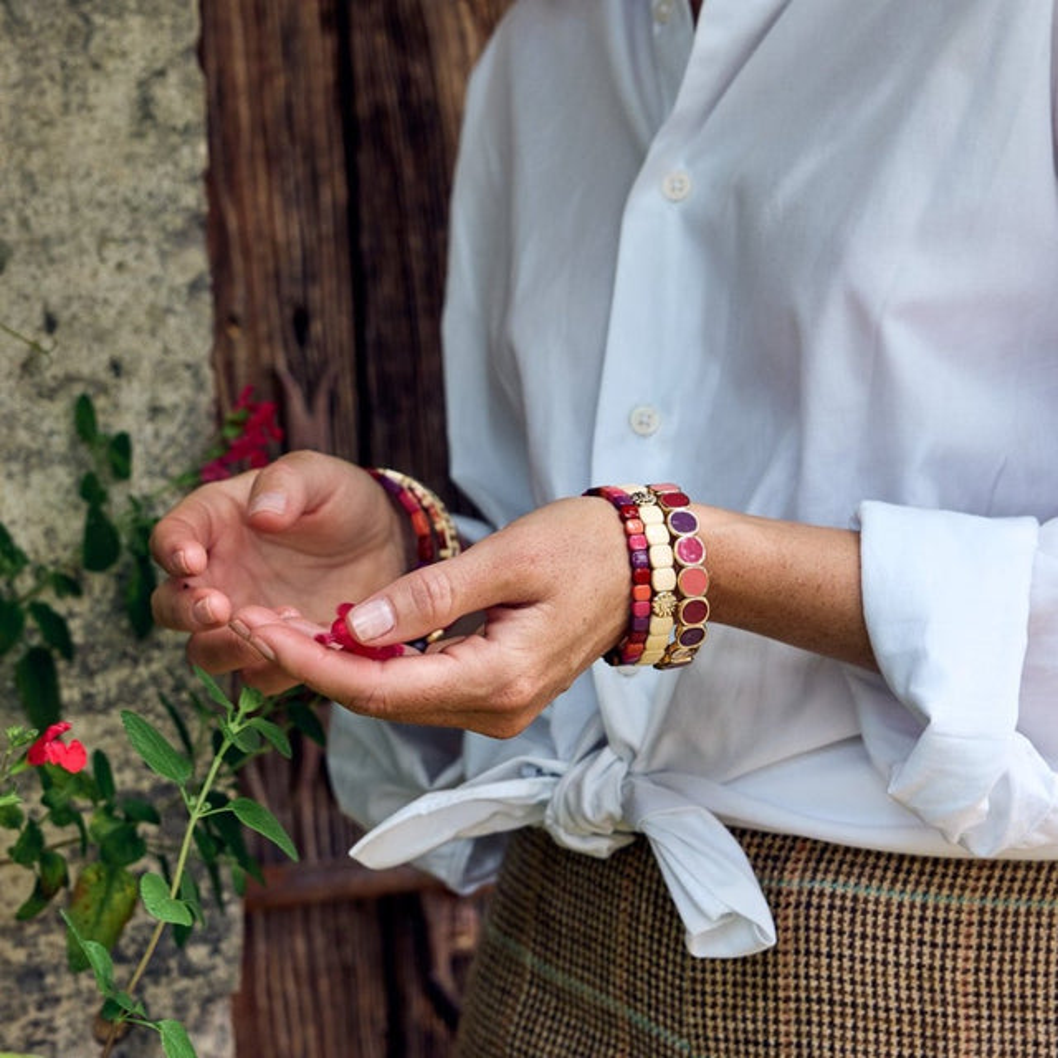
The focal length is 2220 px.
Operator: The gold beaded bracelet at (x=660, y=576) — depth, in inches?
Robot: Approximately 29.8 in.
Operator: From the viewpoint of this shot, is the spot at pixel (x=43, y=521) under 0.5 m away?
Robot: No.
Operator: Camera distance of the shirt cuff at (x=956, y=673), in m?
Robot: Approximately 0.759 m.
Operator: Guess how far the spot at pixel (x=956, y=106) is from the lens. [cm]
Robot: Approximately 82.0 cm.
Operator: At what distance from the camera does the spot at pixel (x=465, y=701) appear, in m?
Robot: Approximately 0.727 m.
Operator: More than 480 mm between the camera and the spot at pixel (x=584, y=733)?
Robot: Yes.
